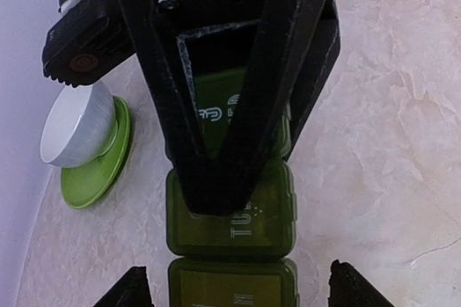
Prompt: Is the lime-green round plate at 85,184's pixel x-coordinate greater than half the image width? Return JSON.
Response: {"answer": "no"}

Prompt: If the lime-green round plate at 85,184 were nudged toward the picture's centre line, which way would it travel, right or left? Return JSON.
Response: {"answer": "right"}

